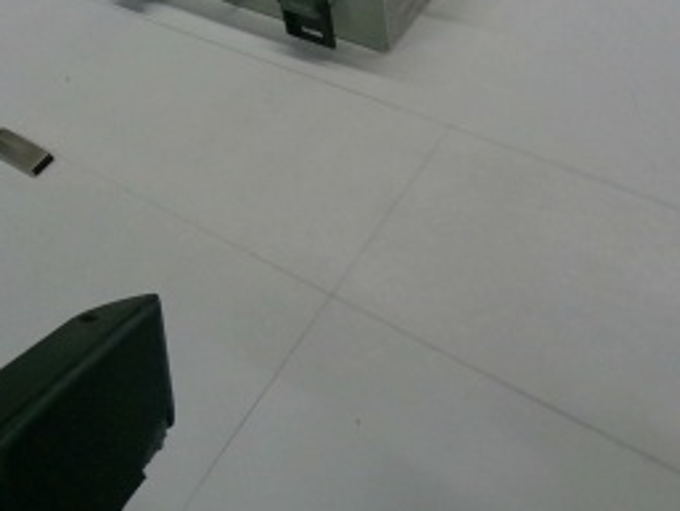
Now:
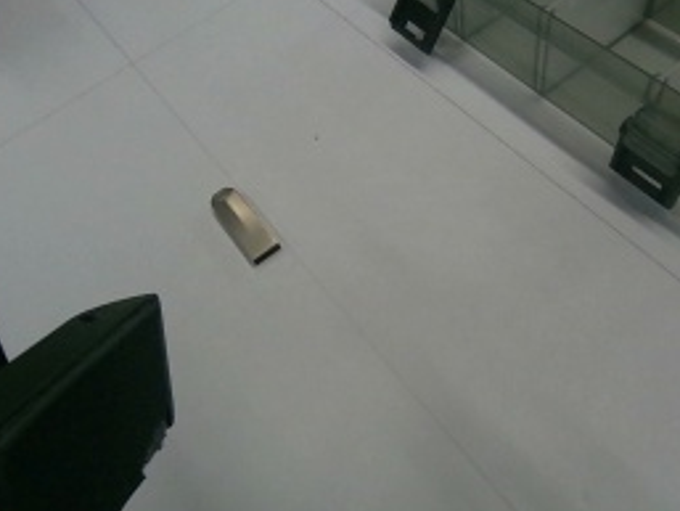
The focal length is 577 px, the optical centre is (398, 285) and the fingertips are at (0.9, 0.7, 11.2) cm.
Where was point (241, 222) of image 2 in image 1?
[14, 149]
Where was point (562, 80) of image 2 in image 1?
out of view
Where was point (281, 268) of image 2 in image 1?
[59, 172]
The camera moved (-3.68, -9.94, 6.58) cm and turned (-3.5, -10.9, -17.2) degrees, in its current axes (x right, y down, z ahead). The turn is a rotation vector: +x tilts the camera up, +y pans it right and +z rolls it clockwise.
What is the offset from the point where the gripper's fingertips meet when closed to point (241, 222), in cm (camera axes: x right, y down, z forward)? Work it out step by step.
Same point in image 1: (14, 149)
Lens distortion: small
Without the rotation = (14, 149) rotated by (3.5, 10.9, 17.2) degrees = (205, 41)
Disparity in y = 41 - 222 = -181 px
Pixels from centre = 41 - 285 = -244 px
Depth = (focal length · move down - pixels from centre · move ahead) / disparity = (577 · (-9.94) - (-244) · 6.58) / (-181) = (-5735.38 - (-1605.52)) / (-181) = -4129.86 / (-181) = 22.8 cm
Right of the camera = (x - centre x) · depth / focal length = (241 - 398) · 22.8 / 577 = -6.2 cm
Down from the camera = (y - centre y) · depth / focal length = (222 - 285) · 22.8 / 577 = -2.5 cm
From the fingertips = (right, down, depth) - fingertips = (-6.2, -2.5, 22.8) - (0.9, 0.7, 11.2) = (-7.1, -3.2, 11.6) cm
Between the fingers? no
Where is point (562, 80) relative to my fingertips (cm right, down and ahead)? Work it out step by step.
Same point in image 1: out of view, so can't triangulate
Estimated depth ≈ 21.5 cm
Right of the camera = (x - centre x) · depth / focal length = (562 - 398) · 21.5 / 577 = 6.1 cm
Down from the camera = (y - centre y) · depth / focal length = (80 - 285) · 21.5 / 577 = -7.6 cm
From the fingertips = (right, down, depth) - fingertips = (6.1, -7.6, 21.5) - (0.9, 0.7, 11.2) = (5.2, -8.3, 10.3) cm
Between the fingers? no
